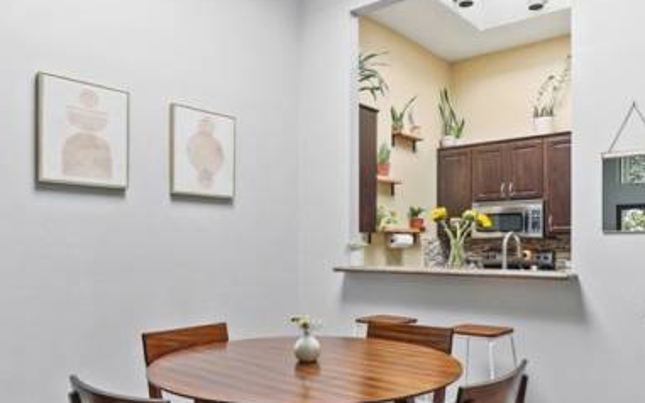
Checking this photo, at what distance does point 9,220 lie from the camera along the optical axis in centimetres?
298

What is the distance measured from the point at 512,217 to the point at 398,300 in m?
2.09

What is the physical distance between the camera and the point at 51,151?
3125mm

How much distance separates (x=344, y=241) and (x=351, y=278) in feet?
0.91

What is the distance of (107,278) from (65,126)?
34.2 inches

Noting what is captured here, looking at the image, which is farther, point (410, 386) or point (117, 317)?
point (117, 317)

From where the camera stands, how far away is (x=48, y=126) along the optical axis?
3.12m

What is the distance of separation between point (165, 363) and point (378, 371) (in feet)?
2.70

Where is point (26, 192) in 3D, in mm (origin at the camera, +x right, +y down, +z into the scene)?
(-1527, -35, 3047)

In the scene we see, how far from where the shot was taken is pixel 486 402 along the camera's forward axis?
5.07 feet

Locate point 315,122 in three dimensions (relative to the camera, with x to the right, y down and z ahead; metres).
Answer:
(-0.05, -0.58, 4.48)

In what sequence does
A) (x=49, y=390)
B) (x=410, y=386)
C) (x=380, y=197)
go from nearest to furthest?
1. (x=410, y=386)
2. (x=49, y=390)
3. (x=380, y=197)

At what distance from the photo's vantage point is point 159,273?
3.58 m

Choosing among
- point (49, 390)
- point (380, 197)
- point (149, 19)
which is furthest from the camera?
point (380, 197)

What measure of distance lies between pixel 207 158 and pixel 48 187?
1.03 m

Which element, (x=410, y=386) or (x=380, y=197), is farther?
(x=380, y=197)

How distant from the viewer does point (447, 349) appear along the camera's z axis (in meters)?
2.59

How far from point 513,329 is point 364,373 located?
1745 mm

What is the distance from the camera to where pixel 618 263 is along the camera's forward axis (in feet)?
10.0

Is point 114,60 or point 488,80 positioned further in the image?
point 488,80

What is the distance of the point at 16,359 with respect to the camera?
2.95 m

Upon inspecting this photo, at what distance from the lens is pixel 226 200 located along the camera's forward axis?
13.0ft

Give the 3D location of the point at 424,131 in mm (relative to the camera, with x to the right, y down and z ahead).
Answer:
(1058, -703, 6041)
